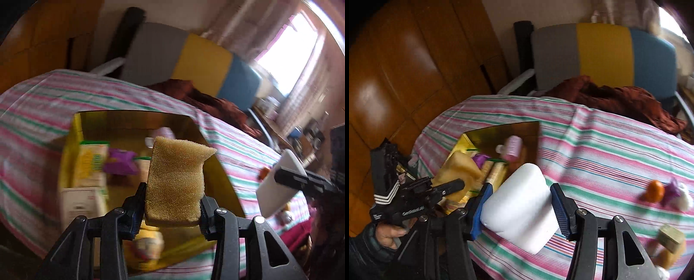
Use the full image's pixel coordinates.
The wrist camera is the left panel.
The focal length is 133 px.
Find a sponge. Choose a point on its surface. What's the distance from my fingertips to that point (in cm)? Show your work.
Where the fingertips would meet: pixel (169, 185), depth: about 13.1 cm
Sponge: pixel (177, 183), depth: about 10.0 cm
Forward = object depth - fingertip depth = 10.0 - 13.1 = -3.1 cm
Right of the fingertips: about 0.6 cm
Down from the fingertips: about -1.0 cm
Straight-line distance = sqrt(forward^2 + right^2 + down^2) = sqrt((-3.1)^2 + 0.6^2 + (-1.0)^2) = 3.3 cm
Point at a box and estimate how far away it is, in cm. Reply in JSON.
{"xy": [138, 121], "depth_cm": 29.4}
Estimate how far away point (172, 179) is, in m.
0.102
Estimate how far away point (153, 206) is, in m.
0.088
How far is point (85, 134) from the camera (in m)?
0.249
